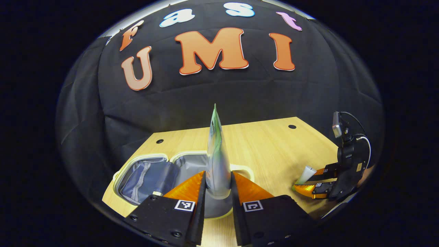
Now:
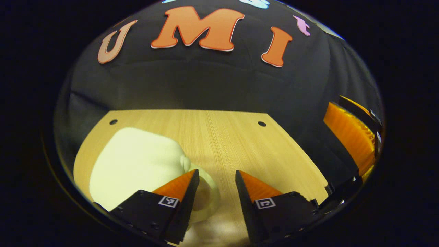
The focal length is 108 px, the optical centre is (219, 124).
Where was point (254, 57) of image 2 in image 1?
[268, 67]
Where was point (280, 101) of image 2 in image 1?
[304, 102]
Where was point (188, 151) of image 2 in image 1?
[230, 157]
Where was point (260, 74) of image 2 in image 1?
[278, 82]
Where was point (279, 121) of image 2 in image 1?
[309, 122]
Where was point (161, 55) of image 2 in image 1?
[192, 80]
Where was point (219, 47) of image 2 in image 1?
[237, 66]
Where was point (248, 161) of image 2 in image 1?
[283, 161]
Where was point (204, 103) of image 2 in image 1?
[238, 117]
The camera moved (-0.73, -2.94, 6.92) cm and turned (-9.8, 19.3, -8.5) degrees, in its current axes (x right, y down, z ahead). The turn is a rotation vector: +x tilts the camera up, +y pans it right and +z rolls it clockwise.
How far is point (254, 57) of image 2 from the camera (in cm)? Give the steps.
In image 1: (268, 67)
Lens distortion: too large to triangulate
Estimated depth ~ 39.1 cm
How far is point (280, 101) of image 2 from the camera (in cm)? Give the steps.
In image 1: (304, 102)
Lens distortion: too large to triangulate
Estimated depth ~ 60.4 cm
